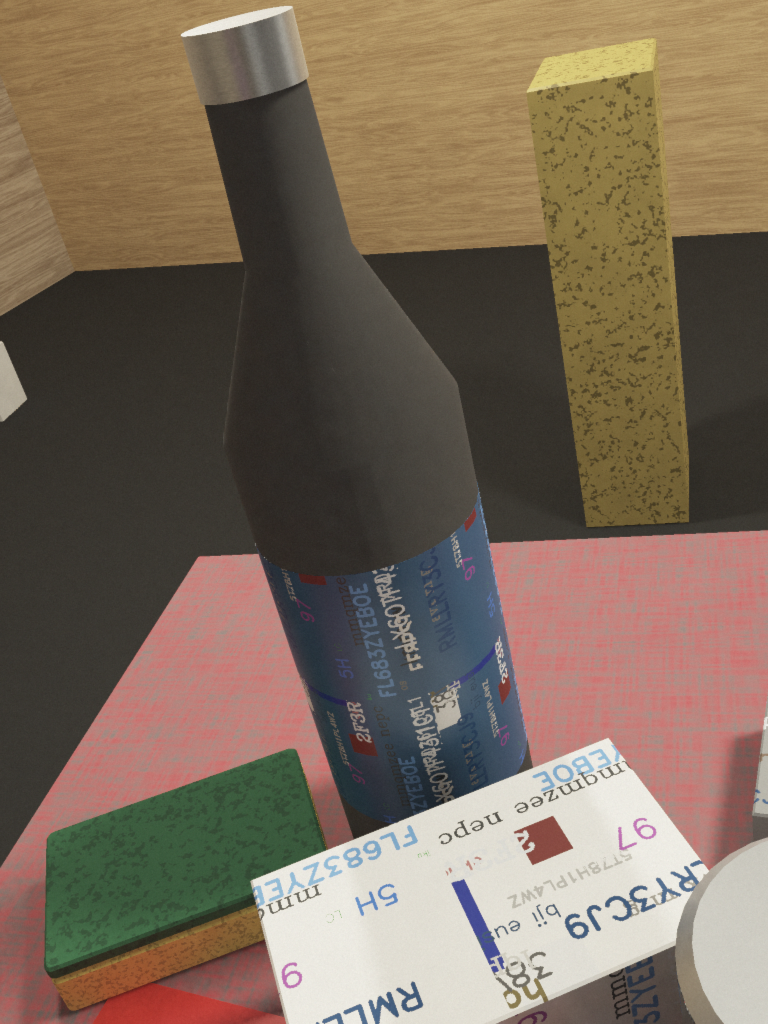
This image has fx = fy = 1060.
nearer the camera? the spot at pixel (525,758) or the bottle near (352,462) The bottle near (352,462).
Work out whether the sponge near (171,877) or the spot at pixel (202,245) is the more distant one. The spot at pixel (202,245).
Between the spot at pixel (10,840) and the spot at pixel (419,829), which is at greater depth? The spot at pixel (10,840).
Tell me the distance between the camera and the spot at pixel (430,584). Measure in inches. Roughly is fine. 13 in.
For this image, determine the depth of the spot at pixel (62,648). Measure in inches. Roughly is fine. 83 in.
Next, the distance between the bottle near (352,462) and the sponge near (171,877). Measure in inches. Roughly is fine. 8 in.
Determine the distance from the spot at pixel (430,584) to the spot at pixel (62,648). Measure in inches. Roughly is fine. 75 in.
